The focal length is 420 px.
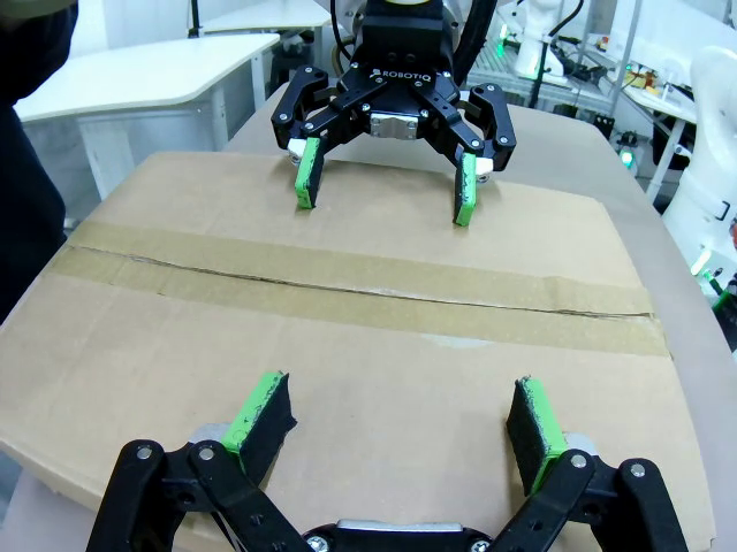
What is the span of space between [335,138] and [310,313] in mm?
127

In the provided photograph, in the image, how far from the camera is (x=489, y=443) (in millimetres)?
136

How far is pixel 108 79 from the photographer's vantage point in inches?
33.61

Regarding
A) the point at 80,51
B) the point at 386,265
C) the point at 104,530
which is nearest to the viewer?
the point at 104,530

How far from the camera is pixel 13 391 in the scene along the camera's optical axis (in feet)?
0.43

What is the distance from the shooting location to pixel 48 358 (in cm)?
14.7

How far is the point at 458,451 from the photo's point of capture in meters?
0.13

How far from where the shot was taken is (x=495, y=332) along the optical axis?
0.591 ft

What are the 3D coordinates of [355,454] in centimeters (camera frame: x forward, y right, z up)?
(13.2, -0.4, -5.8)

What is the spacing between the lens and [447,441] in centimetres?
13.7

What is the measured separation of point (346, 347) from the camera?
172 mm

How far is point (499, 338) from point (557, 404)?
0.04 metres

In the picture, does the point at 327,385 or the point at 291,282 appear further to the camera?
the point at 291,282

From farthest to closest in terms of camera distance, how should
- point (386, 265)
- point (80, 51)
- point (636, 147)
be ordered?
1. point (636, 147)
2. point (80, 51)
3. point (386, 265)

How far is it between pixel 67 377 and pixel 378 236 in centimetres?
17.0

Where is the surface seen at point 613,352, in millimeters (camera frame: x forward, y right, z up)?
(169, 113, -32)

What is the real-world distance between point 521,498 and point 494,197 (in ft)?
0.63

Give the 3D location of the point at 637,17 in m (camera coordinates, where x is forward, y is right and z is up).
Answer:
(1.050, 0.961, 0.947)

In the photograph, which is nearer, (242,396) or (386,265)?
(242,396)

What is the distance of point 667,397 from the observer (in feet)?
0.48

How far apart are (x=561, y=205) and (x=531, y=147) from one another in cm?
34.9

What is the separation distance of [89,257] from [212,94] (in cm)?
78.0

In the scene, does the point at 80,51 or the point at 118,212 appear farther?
the point at 80,51
